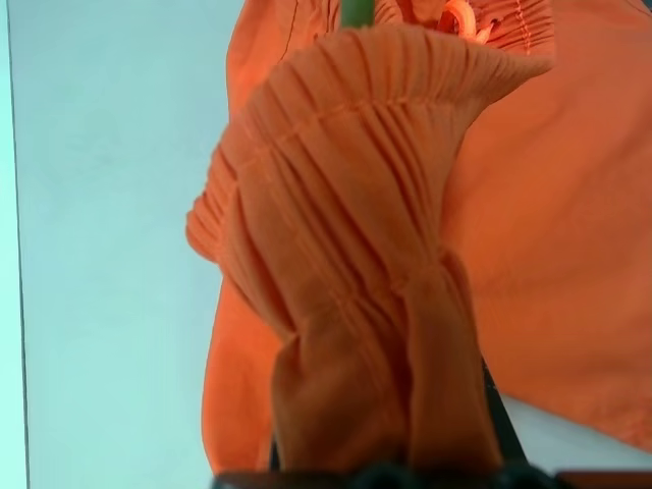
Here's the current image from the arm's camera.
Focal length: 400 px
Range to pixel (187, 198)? roughly 274 mm
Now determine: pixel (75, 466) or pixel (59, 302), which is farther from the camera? pixel (59, 302)
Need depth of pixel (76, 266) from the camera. roughly 281 mm
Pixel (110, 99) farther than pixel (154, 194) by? roughly 46 mm
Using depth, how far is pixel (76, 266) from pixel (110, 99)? roughly 143 mm
